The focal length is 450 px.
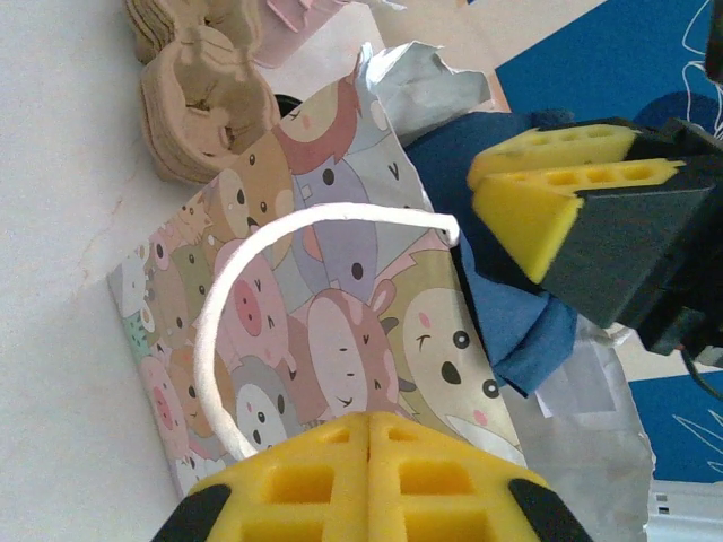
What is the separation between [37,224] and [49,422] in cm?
12.8

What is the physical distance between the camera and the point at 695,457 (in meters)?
0.673

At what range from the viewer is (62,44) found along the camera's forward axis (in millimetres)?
338

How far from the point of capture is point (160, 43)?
0.335 meters

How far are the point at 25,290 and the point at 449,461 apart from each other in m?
0.306

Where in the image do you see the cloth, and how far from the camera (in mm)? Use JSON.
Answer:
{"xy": [508, 306], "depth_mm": 137}

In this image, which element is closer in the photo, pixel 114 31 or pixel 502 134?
pixel 502 134

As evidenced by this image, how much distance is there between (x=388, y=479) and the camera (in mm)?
65

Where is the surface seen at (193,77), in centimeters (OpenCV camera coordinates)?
(-13.2, -15.1, 34.5)

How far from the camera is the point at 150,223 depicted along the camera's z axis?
348 millimetres

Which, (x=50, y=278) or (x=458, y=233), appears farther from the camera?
(x=50, y=278)

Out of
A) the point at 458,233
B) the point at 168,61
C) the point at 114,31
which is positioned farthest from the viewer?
the point at 114,31

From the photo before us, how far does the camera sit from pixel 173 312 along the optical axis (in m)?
0.251

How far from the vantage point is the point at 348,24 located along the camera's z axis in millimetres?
658

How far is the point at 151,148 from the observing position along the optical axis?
1.047 feet

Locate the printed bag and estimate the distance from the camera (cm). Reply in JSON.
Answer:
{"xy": [340, 328], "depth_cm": 16.6}

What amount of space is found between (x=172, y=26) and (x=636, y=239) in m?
0.339

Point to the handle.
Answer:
(206, 344)

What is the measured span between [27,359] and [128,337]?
0.185ft

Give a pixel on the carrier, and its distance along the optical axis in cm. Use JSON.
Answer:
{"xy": [209, 95], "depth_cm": 36.8}

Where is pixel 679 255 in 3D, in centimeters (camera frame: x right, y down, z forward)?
(10.7, -0.5, 14.8)
